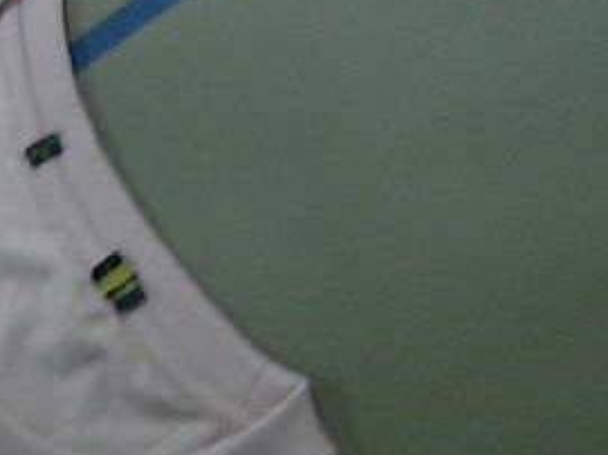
Comparing how far the spot at pixel x=5, y=205 and the spot at pixel x=472, y=413 are from the camera, the nearer is the spot at pixel x=472, y=413.
The scene depth at the spot at pixel x=382, y=355 is 280 millimetres.
Along the camera's viewing axis, the spot at pixel x=171, y=59 is 311 millimetres out.
The spot at pixel x=52, y=332 sits 311 millimetres from the camera.
The scene depth at the spot at pixel x=133, y=330 is 303 millimetres.
The spot at pixel x=212, y=193 is at a depth of 301 millimetres.
The vector from the spot at pixel x=171, y=59 to the spot at pixel x=5, y=205 has a length of 71 millimetres.
